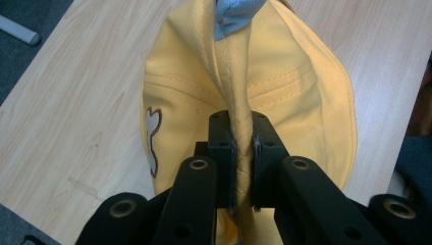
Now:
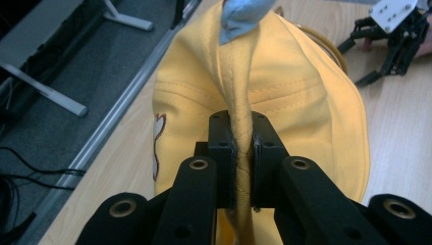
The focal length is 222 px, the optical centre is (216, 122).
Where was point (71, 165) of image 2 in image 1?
hidden
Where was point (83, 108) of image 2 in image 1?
[33, 35]
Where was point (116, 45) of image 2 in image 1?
out of view
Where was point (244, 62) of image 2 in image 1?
moved
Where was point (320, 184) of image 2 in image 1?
on the gripper
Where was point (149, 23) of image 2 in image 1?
out of view
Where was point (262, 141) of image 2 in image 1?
on the gripper
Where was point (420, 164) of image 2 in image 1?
[398, 56]
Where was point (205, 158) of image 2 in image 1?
on the gripper
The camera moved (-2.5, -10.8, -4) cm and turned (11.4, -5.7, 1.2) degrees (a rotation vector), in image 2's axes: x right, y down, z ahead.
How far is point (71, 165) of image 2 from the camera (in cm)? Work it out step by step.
Match in image 1: hidden, so can't triangulate
Depth ≈ 124.9 cm
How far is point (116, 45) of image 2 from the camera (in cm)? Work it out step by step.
Match in image 1: out of view, so can't triangulate
Depth ≈ 161.2 cm
